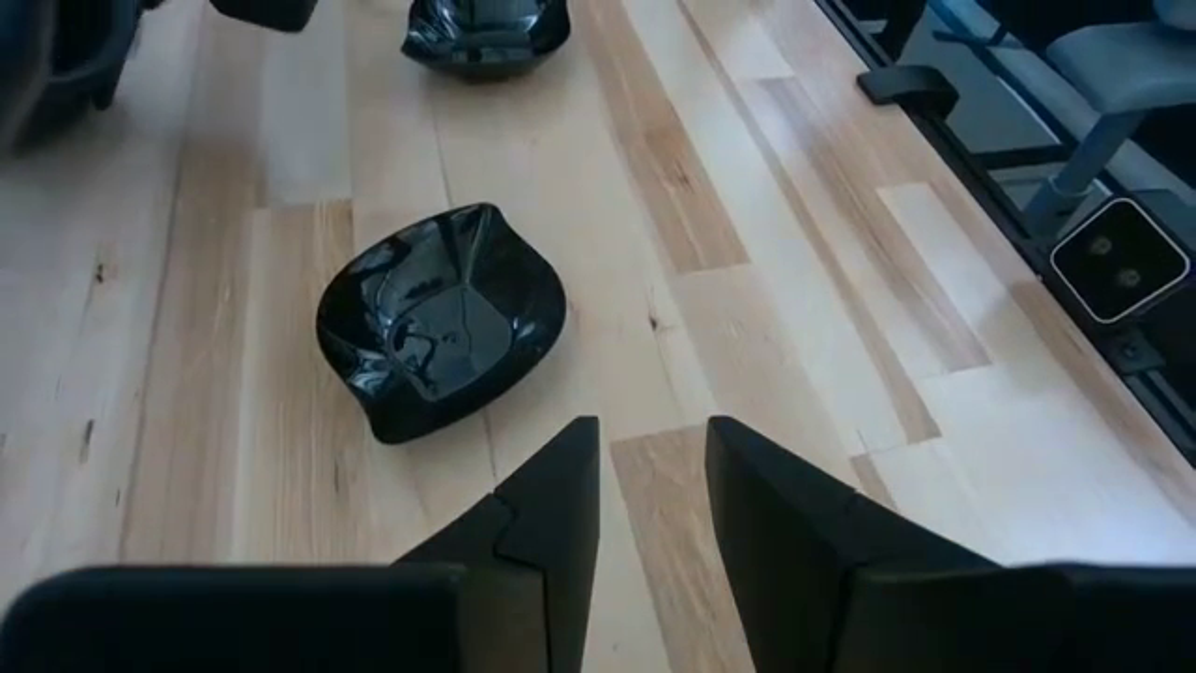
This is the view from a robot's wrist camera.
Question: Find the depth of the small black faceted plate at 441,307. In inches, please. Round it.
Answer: 9 in.

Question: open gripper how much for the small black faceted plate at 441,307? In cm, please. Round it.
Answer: 9 cm.

